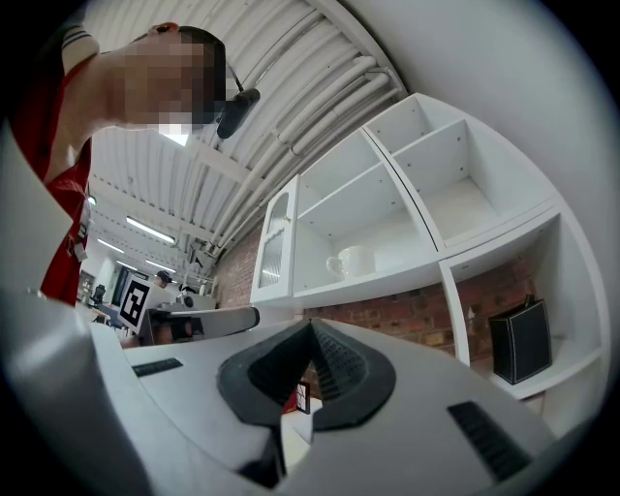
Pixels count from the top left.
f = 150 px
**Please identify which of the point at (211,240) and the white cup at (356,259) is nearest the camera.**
the white cup at (356,259)

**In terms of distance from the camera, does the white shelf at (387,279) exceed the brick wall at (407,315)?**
no

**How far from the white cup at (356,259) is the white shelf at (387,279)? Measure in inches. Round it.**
4 in

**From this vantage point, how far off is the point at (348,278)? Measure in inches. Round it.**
14 in

